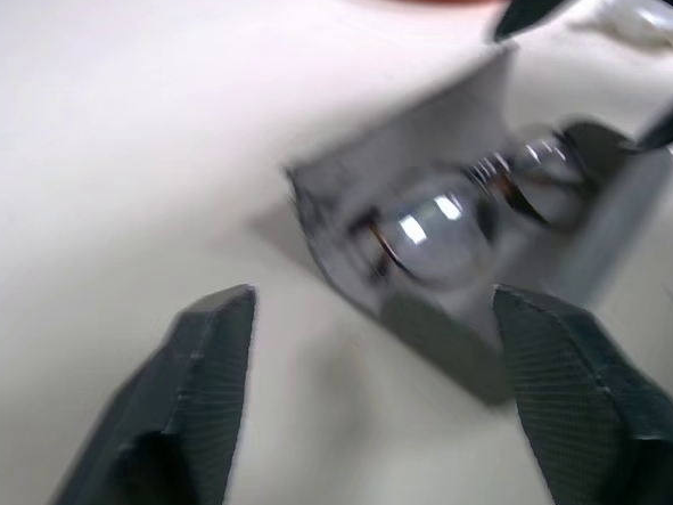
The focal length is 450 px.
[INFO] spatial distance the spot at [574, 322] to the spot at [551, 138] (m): 0.177
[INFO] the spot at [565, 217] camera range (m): 0.198
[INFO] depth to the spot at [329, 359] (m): 0.160
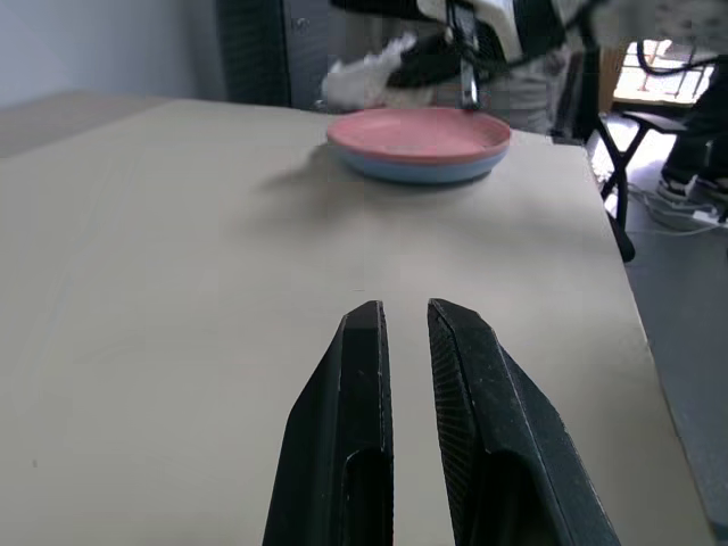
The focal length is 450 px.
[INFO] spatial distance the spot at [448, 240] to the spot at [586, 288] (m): 0.098
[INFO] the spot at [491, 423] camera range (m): 0.061
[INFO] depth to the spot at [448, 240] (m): 0.331
